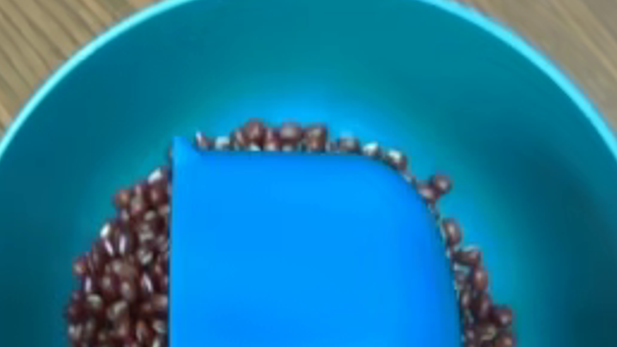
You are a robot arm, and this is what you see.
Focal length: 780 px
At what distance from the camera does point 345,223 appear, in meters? 0.128m
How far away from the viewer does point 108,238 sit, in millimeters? 226mm
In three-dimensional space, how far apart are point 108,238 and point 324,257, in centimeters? 12.2cm
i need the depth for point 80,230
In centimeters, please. 22.2cm
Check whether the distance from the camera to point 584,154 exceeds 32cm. no
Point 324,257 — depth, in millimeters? 122mm
